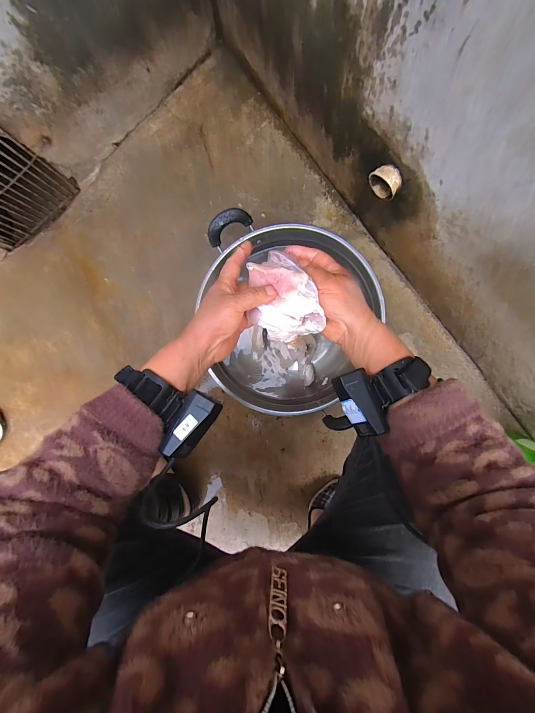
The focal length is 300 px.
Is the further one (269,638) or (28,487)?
(28,487)

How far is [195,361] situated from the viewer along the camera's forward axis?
0.318 metres

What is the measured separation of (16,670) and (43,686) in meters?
0.022

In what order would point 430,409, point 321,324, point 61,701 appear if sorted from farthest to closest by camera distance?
point 321,324 → point 430,409 → point 61,701

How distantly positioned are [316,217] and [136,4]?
1.474ft

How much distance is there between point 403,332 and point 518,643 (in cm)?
52.9

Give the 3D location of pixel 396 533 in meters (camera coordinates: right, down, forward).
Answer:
(0.147, 0.202, 0.343)

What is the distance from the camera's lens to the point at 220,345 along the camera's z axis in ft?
1.095

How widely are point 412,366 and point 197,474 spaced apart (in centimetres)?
54.5

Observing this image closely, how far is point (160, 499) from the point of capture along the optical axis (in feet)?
1.730

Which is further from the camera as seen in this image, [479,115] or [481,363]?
[481,363]

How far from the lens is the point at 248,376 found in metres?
0.643

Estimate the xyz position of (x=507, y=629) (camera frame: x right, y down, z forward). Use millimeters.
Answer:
(138, 157, 173)

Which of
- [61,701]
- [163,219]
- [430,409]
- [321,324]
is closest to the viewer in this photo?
[61,701]

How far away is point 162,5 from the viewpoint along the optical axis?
1.696 feet

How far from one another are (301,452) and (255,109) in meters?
0.738

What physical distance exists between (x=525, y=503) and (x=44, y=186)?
928 mm

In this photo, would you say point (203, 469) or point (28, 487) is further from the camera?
point (203, 469)

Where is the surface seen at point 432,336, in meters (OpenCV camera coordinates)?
(0.337, -0.042, 0.615)

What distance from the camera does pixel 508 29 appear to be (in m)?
0.233

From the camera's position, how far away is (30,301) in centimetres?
71.2

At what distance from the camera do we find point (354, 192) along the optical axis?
578 millimetres

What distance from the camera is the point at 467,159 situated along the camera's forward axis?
0.330 m
